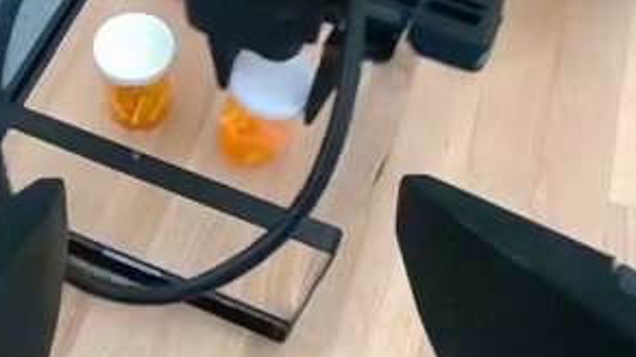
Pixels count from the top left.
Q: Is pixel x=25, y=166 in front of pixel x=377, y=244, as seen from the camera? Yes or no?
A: yes
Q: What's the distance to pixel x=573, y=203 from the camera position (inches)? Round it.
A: 20
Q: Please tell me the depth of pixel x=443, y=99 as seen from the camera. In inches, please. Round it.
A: 21
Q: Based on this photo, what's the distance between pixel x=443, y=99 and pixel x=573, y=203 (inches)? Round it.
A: 4
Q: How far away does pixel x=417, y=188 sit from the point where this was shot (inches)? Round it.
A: 4
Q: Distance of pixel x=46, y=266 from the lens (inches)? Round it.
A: 3
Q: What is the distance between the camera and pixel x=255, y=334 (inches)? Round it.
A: 17
